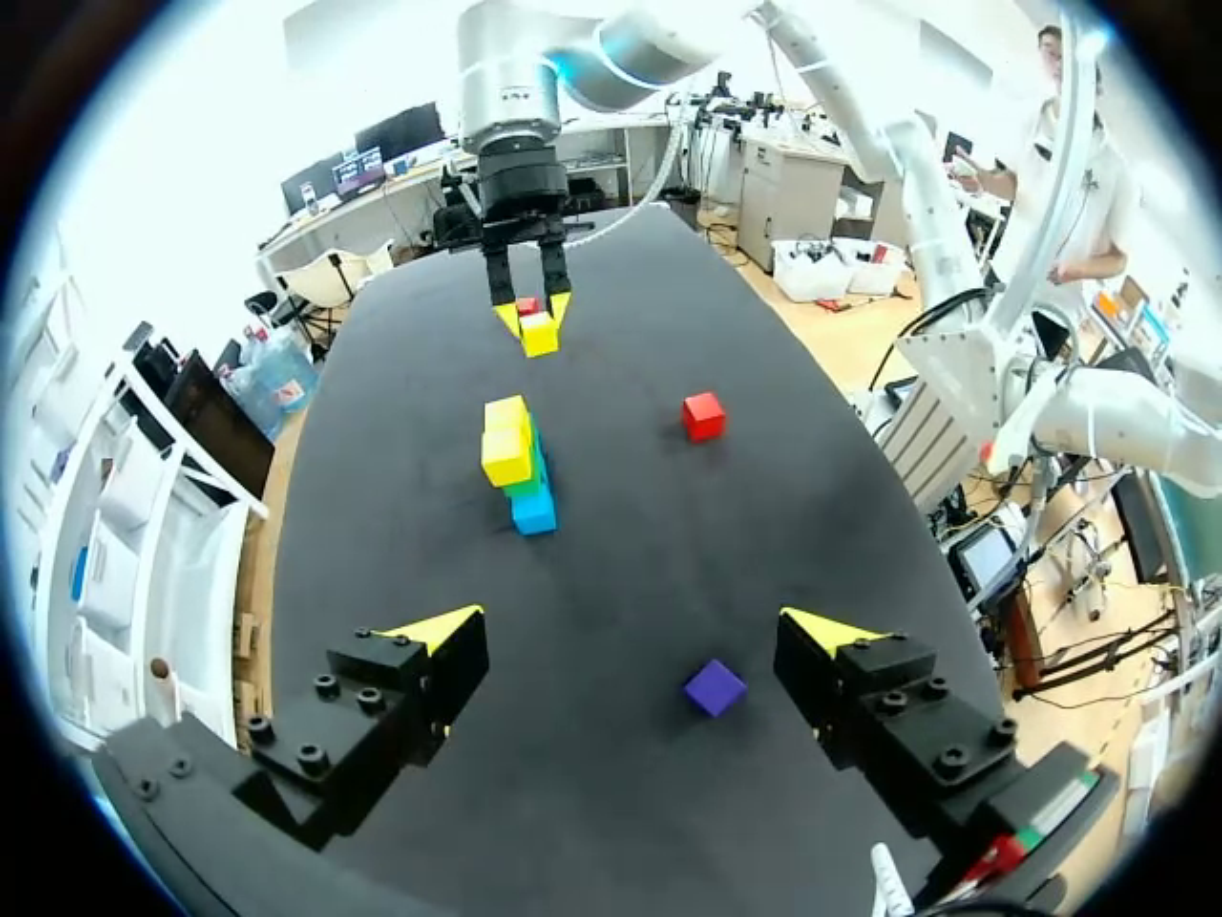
farther item, the red cube at x=701, y=409 vs the yellow cube at x=503, y=447 ... The red cube
the yellow cube at x=503, y=447_width ... 3.6 cm
the purple cube at x=715, y=688 depth estimate ... 23.4 cm
